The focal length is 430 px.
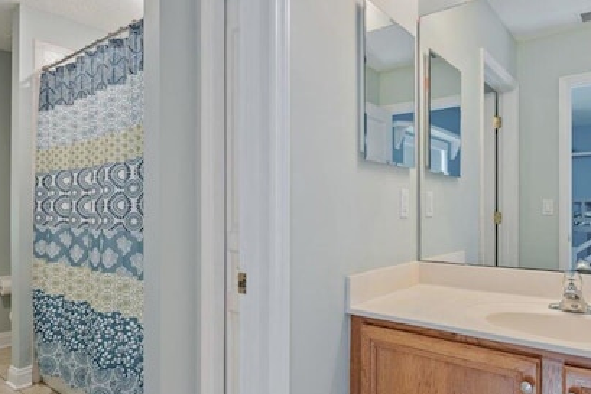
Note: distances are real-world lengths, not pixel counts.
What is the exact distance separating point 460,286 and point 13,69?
3006mm

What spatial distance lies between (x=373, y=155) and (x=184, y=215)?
0.81 meters

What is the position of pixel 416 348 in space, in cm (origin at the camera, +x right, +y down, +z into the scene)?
(37, 45, 125)

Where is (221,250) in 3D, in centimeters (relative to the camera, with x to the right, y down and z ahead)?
(-30, 22, 182)

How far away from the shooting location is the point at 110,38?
2.27m

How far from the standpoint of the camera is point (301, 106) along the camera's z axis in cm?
128

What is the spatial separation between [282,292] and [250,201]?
0.28 meters

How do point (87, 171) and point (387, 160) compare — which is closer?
point (387, 160)

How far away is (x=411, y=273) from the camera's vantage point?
174 cm

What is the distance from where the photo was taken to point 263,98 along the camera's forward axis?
125 cm

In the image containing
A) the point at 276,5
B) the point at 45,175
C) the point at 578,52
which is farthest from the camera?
the point at 45,175

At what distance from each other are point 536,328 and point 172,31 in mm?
1732

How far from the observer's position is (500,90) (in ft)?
5.62

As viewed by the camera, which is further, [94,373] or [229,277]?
[94,373]

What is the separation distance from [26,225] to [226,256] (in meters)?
1.80

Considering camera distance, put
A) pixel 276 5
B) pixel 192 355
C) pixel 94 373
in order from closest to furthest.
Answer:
pixel 276 5, pixel 192 355, pixel 94 373

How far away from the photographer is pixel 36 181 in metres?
2.88

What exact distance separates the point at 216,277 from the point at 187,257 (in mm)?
145

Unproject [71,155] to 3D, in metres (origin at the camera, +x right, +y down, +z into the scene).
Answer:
(-1.25, -0.23, 2.52)

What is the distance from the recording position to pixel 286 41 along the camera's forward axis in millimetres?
1236

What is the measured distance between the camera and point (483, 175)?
1746mm

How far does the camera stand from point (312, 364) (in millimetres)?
1305

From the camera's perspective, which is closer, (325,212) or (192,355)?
(325,212)
